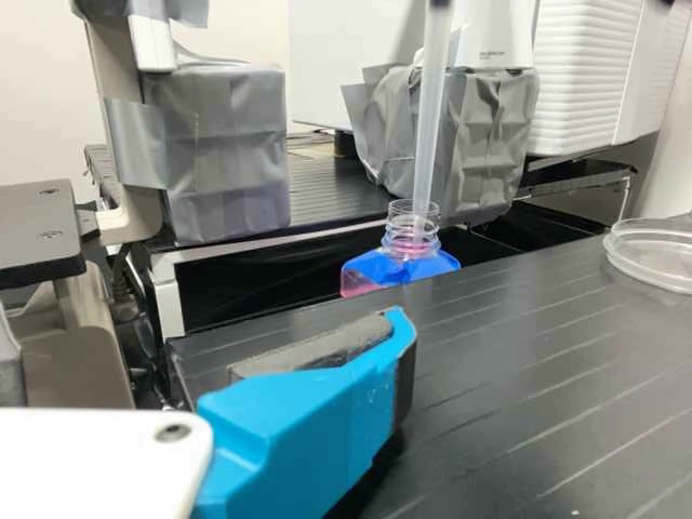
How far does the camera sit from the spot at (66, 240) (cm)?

27.0 centimetres

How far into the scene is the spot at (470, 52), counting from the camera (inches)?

16.1 inches

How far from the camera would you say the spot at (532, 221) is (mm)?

752 millimetres

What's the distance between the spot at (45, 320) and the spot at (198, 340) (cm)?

14.2 centimetres

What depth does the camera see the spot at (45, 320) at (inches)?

11.8 inches

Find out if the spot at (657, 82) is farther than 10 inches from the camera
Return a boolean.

true

